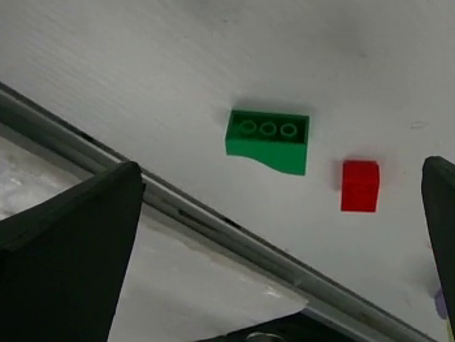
Along the gripper's pointing direction, would the green brick located at 268,139 lie beyond a 80mm advance? Return a boolean.
false

How far from the camera would you say the small red brick located at 359,185 is? Reply in plain English.
About 220mm from the camera.

